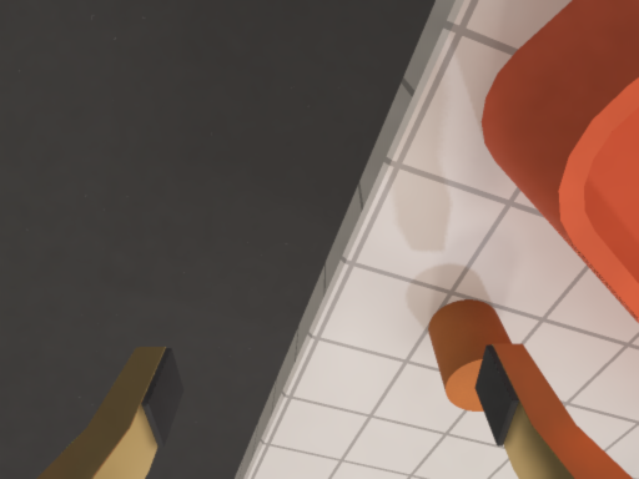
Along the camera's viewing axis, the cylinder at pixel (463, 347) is sixteen centimetres out.
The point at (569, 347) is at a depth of nineteen centimetres.
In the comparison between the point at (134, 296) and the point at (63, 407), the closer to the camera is the point at (134, 296).
